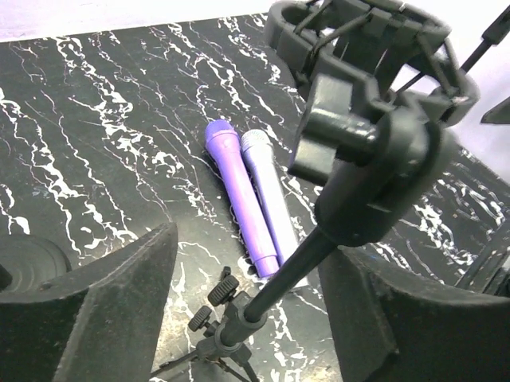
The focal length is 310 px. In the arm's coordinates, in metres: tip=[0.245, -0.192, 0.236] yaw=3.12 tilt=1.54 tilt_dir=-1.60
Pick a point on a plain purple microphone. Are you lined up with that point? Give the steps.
Plain purple microphone: pixel (221, 138)
Spot straight below the gripper: (219, 282)
Error right in the picture ≈ 0.009 m
Error up in the picture ≈ 0.249 m
Picture right, in the arm's axes = (cos(yaw), sin(yaw)) = (cos(3.12), sin(3.12)) = (-1.000, 0.022)
Picture up, in the arm's axes = (-sin(yaw), cos(yaw)) = (-0.022, -1.000)
Move = error right · picture right + error up · picture up = 0.009 · (-1.000, 0.022) + 0.249 · (-0.022, -1.000) = (-0.014, -0.249) m
New position = tip + move = (0.245, -0.192) + (-0.014, -0.249) = (0.231, -0.441) m
Length of the move = √((-0.014)² + (-0.249)²) = 0.249 m
Lined up (within 0.02 m)? 0.249 ≥ 0.02, so no
